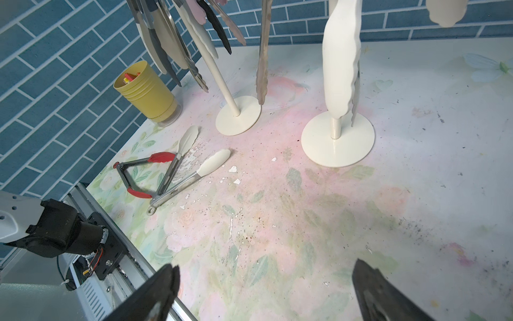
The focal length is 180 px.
(1) i need the depth for the yellow cup at [147, 91]
Use m.
Solution: approximately 0.518 m
(2) I'm curious how wide the yellow cup at [147, 91] is. Use m.
Solution: approximately 0.107 m
